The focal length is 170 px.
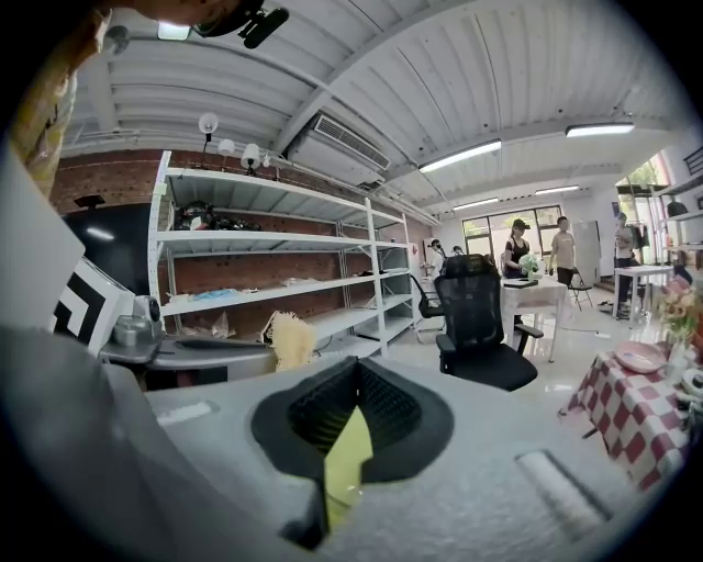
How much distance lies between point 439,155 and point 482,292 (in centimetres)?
228.4

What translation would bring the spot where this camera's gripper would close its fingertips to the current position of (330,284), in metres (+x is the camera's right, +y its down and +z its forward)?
(-0.215, 0.028, 1.387)

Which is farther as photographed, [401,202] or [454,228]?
[454,228]

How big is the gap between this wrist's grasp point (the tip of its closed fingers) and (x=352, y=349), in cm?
200.3

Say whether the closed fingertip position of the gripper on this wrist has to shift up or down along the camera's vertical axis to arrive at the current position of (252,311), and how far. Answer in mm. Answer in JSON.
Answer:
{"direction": "down", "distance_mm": 314}

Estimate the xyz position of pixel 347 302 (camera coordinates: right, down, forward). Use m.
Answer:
(-0.103, 0.390, 2.421)

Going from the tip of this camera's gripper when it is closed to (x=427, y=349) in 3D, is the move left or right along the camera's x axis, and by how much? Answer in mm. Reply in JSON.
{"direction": "right", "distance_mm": 975}

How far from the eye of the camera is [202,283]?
121.6 centimetres

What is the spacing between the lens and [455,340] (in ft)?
3.511

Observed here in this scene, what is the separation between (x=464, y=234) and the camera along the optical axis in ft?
16.378

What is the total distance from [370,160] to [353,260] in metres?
1.481

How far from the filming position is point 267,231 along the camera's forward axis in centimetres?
168.7

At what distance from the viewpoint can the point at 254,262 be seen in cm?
158.3

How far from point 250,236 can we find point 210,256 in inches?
28.02

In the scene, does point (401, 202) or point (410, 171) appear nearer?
point (410, 171)

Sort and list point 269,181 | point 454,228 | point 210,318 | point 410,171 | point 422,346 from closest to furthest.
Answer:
1. point 269,181
2. point 210,318
3. point 422,346
4. point 410,171
5. point 454,228

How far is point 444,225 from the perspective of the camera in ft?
17.684

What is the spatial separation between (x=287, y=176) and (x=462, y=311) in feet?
7.920

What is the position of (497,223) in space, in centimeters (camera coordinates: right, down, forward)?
(452.2, -167.0, 422.4)

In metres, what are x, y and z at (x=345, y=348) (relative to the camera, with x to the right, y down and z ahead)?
(-0.114, 0.901, 1.964)

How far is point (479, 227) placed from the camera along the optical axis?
15.175ft

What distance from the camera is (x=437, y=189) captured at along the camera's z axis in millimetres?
3326

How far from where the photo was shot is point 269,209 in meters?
1.591

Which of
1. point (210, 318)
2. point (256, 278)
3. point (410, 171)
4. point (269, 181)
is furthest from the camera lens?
point (410, 171)

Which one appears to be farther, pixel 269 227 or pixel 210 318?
pixel 269 227

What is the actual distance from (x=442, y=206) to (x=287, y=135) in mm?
4710

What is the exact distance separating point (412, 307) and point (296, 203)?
7.706ft
